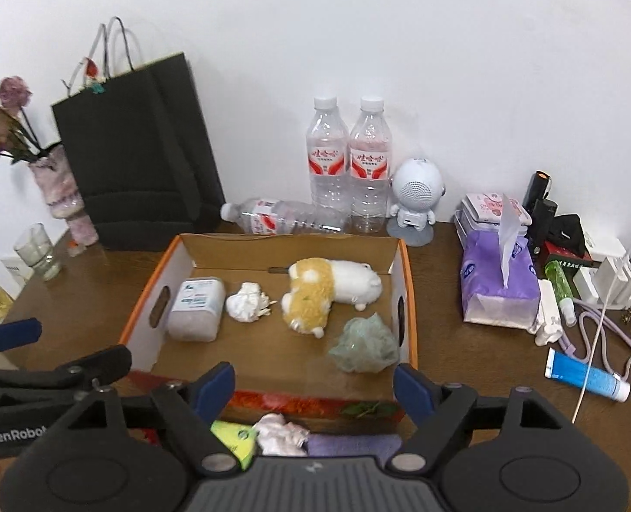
I want to know how far the scrunched pale green wad at column 364, row 345 is from the camera. Give it in centimetres. A rough figure will do. Leave out the unit.
32
Is the crumpled white tissue at column 247, row 302 more in the foreground than the pinkish crumpled scrap at column 282, row 432? Reply YES or NO.
NO
What's the range from the camera to the purple cloth at column 349, row 445? Give it in centimetres. A rough figure will do. Leave out the unit.
28
Range to the white-and-blue label at column 195, row 304? Give it in centimetres. A rough figure will do. Leave out the unit.
39
Based on this photo, what's the distance between the purple soft tissue pack at column 497, row 279 and the pinkish crumpled scrap at column 282, row 432? Give it in centimetres. A rough figure will do. Leave out the unit.
30
In terms of distance to the camera, which is greater: pixel column 438, row 88 or the blue tube at column 586, row 376?
pixel column 438, row 88
Estimate the distance between the camera and the purple soft tissue pack at column 497, row 279. Give it in centimetres. A rough figure will do. Leave out the unit.
35
Depth reading at pixel column 518, row 336? Give it in centimetres. A rough figure will do. Leave out the unit.
37
